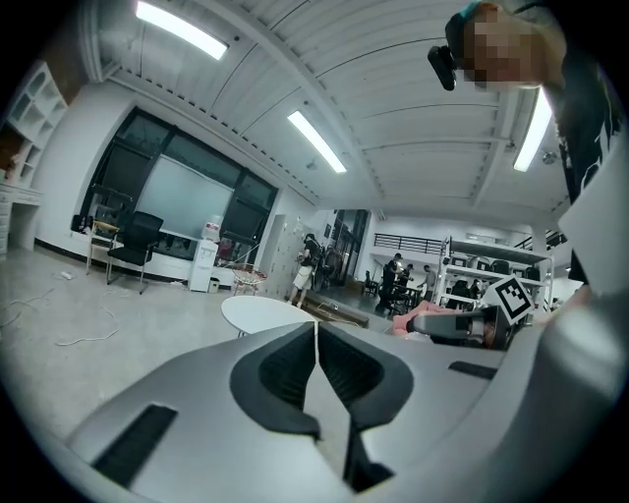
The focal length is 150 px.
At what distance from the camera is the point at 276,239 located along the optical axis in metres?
3.030

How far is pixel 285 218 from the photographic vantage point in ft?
9.961

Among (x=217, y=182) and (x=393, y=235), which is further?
(x=393, y=235)

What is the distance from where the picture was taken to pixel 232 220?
289.2 cm

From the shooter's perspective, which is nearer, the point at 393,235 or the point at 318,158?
the point at 318,158

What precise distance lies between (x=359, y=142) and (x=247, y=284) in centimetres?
269.2

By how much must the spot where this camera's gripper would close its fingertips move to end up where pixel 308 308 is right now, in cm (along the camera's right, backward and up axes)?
(-14.2, -275.1, -110.7)

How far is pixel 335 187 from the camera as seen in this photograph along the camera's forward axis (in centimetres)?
342.7

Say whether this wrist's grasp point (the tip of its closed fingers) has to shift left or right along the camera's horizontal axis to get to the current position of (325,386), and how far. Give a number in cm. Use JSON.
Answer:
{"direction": "right", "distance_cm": 8.5}

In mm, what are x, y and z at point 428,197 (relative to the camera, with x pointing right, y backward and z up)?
(2294, -2469, 1072)

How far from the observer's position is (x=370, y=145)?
6.194 feet

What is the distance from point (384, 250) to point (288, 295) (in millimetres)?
4652

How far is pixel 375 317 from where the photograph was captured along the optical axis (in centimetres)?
282.3

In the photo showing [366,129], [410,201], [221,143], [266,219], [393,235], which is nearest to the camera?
[366,129]

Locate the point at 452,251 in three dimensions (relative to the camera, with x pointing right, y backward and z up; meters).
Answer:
(2.101, -1.793, 0.002)

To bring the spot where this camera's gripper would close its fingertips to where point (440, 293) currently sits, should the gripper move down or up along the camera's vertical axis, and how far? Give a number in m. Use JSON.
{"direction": "down", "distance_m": 0.545}

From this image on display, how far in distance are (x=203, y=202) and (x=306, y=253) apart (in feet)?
7.320

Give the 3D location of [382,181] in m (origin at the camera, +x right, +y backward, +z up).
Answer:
(1.349, -2.646, 1.391)

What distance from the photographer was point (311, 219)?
4.283m

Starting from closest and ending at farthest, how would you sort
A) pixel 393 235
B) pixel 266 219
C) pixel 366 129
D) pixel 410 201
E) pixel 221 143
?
1. pixel 366 129
2. pixel 221 143
3. pixel 410 201
4. pixel 266 219
5. pixel 393 235

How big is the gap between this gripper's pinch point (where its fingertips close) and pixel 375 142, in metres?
2.519

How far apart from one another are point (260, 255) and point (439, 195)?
13.077ft

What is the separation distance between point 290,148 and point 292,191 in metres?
1.230

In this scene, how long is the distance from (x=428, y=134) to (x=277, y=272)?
3.437 meters

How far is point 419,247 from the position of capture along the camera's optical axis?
17.391ft

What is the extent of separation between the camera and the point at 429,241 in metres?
5.083

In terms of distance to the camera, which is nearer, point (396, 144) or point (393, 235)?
point (396, 144)
